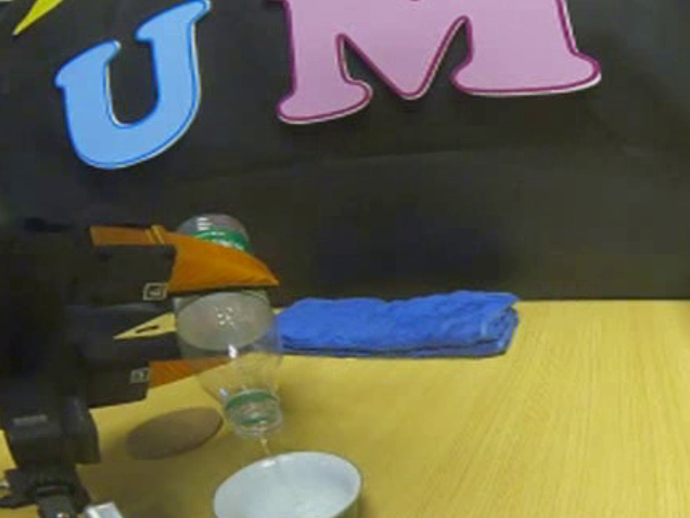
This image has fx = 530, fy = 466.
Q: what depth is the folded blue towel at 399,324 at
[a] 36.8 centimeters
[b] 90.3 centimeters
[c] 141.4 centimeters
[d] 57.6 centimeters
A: d
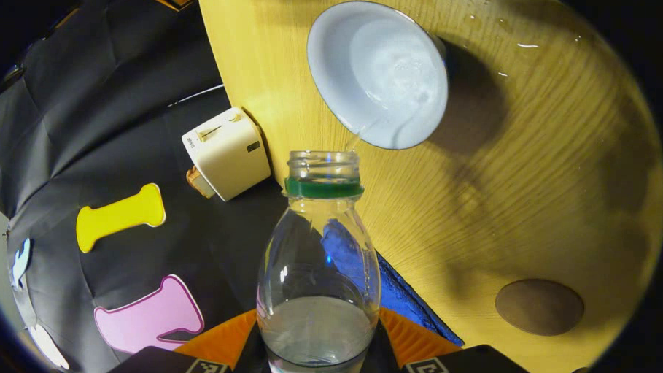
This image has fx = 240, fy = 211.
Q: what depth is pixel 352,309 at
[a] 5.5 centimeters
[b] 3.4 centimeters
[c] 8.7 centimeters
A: c
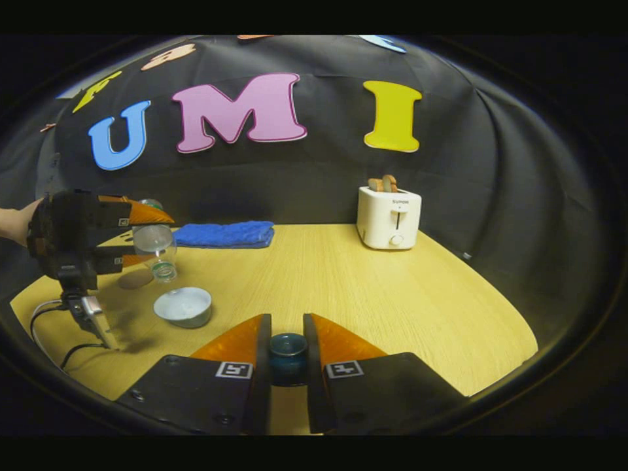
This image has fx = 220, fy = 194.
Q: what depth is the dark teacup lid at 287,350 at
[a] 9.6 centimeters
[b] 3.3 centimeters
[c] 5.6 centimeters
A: a
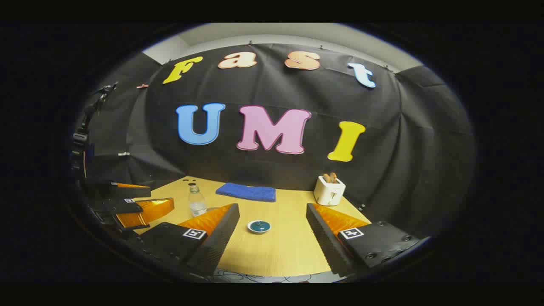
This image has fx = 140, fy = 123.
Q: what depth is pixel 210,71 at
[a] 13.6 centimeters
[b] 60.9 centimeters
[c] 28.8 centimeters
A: b
